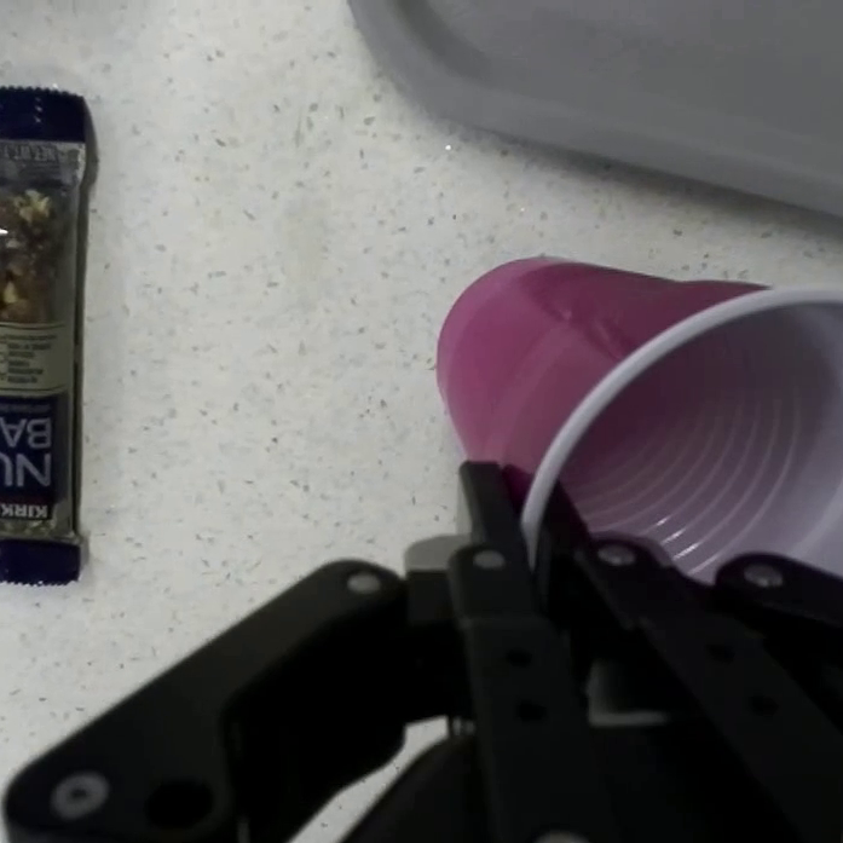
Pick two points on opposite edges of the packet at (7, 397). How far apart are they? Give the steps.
True span ~ 15.9 cm
Opposite edges: (7, 88), (7, 581)
Span in the image = 581 - 88 = 493 px
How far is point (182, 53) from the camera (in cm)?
25.8
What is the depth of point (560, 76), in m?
0.26
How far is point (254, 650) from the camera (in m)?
0.10
